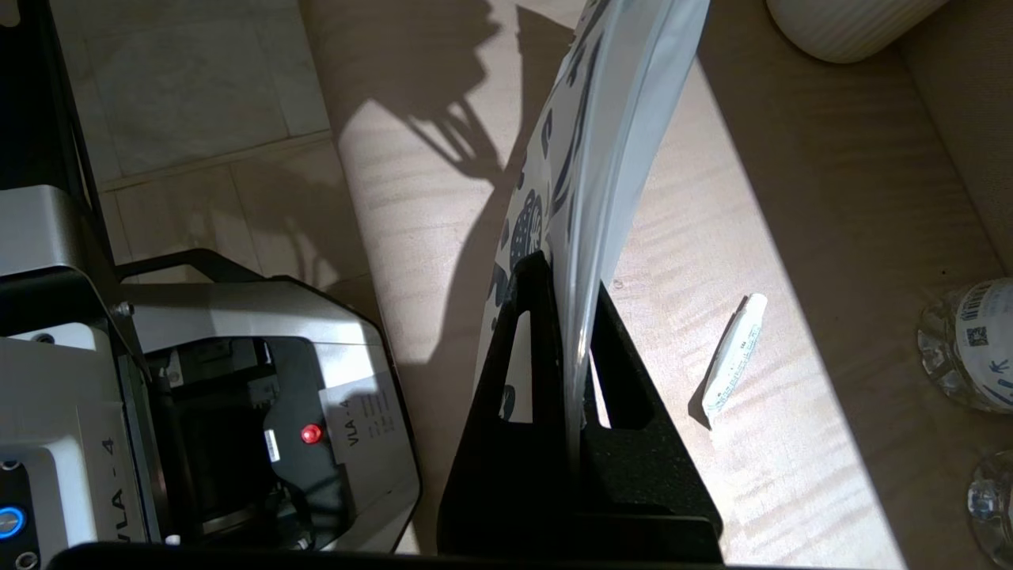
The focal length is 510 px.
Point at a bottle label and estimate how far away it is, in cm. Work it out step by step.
Location: (986, 305)
Edge pixels: (984, 283), (984, 395)
Size in pixels = 395 - 283 = 112 px
True size ~ 5.7 cm
Distance from the camera = focal length * true size / size in pixels = 510 * 5.7 / 112 = 26.0 cm
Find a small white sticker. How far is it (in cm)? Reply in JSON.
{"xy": [269, 432], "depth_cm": 68.0}
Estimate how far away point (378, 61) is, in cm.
26.0
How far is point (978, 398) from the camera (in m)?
0.26
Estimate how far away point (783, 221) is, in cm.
28.4
